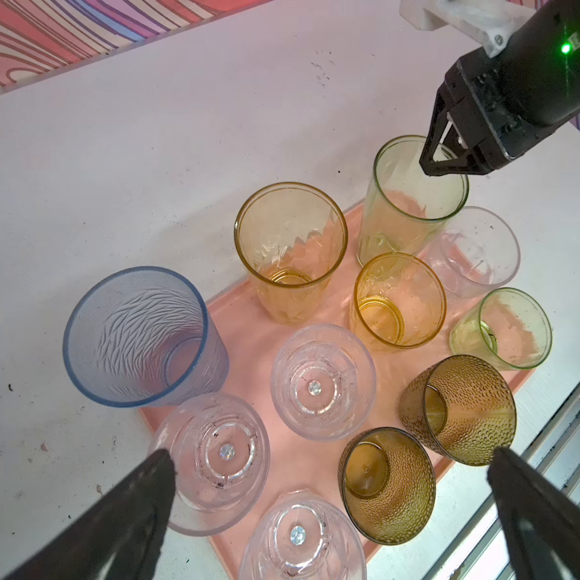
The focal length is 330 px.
Give me the side offset to the pink tray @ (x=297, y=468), measured from the fingertips.
Answer:
3.1 centimeters left
What's the along-axis gap between the gripper tips and the pink tray?
Answer:
13.8 centimeters
